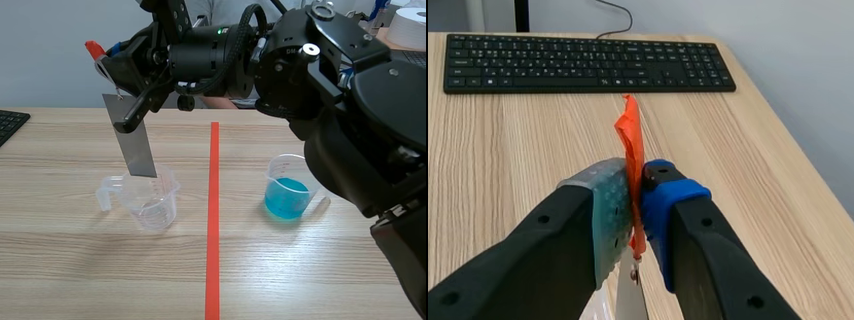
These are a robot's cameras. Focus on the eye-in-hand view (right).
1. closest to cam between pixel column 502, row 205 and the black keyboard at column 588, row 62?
pixel column 502, row 205
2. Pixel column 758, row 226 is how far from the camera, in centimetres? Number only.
46.0
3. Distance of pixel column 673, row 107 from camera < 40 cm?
No.
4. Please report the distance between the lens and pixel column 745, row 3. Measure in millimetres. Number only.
683
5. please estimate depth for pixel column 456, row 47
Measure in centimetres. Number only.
56.6
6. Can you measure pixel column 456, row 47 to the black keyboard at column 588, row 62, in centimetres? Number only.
17.6
